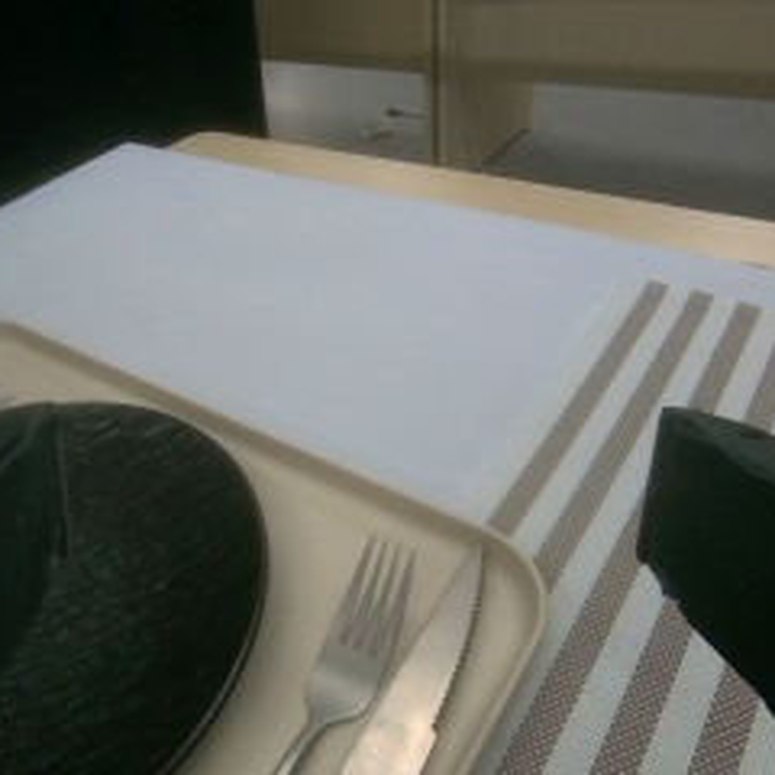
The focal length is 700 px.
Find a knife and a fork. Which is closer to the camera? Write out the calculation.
Knife: at (405, 734), depth ~ 21.9 cm
Fork: at (366, 628), depth ~ 25.1 cm
Depths: 21.9 < 25.1
Closer to the camera: knife
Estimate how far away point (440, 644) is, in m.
0.241
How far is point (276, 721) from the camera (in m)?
0.231
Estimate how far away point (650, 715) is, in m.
0.216
